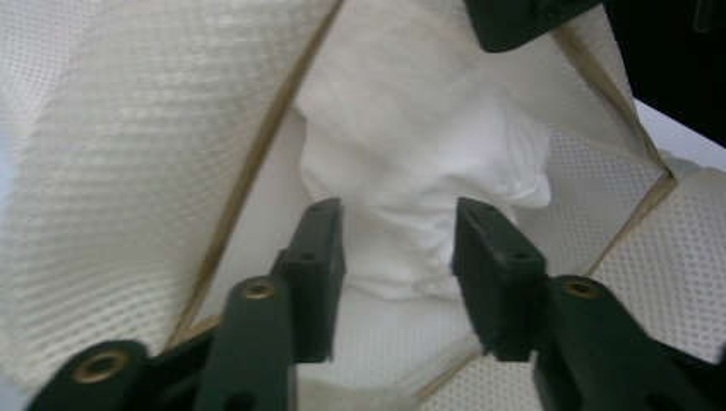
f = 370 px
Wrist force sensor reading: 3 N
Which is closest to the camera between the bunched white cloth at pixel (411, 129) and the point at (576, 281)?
The point at (576, 281)
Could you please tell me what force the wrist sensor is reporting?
The wrist force sensor is reporting 3 N.
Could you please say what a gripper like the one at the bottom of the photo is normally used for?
It is normally used for grasping and holding objects.
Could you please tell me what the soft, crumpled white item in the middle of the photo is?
It is a piece of white cloth.
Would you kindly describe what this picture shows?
The picture shows a dark two-fingered gripper reaching towards a crumpled white cloth that lies inside a white mesh container with tan trim.
